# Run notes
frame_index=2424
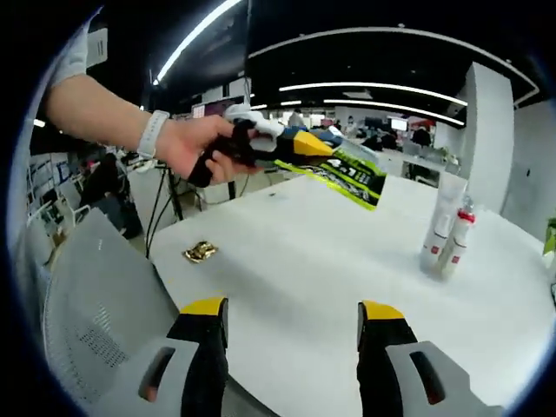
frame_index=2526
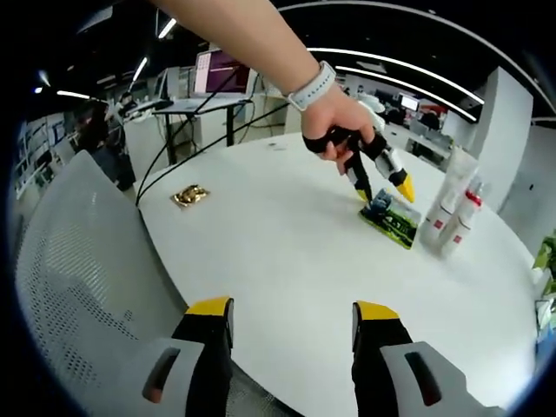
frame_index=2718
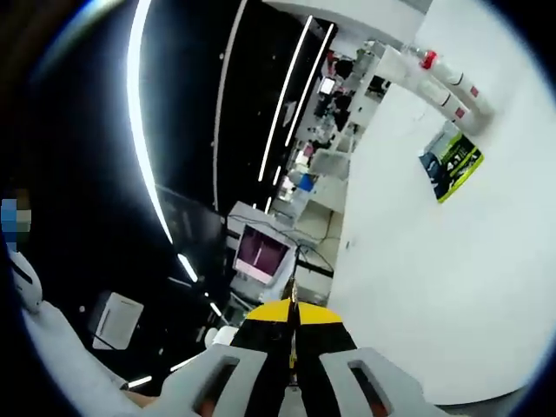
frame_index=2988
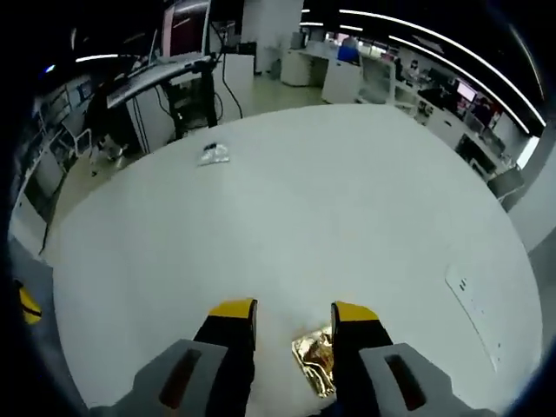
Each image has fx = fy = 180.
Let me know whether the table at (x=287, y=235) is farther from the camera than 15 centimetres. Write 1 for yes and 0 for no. 1
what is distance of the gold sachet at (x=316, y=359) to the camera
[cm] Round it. about 12 centimetres
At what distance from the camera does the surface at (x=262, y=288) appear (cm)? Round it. about 16 centimetres
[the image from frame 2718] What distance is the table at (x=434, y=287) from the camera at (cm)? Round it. about 18 centimetres
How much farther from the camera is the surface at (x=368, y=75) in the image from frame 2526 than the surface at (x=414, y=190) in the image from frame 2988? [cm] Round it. 367 centimetres
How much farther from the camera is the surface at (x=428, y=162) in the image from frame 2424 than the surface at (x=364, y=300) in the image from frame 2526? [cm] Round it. 192 centimetres
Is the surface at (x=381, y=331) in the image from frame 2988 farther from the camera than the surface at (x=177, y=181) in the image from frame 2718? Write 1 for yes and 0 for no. 0
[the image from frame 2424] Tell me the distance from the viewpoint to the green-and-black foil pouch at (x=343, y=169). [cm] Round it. about 19 centimetres
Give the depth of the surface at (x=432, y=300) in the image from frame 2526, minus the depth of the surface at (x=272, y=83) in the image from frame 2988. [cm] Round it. -253 centimetres
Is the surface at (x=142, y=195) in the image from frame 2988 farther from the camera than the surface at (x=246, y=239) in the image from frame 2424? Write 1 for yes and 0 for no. 0
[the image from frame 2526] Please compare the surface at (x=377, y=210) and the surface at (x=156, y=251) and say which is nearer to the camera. the surface at (x=156, y=251)
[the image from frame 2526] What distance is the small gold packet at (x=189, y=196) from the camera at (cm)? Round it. about 30 centimetres
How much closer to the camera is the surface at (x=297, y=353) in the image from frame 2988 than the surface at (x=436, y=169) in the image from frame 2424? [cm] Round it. 160 centimetres
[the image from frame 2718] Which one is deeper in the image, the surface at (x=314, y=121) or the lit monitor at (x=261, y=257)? the surface at (x=314, y=121)
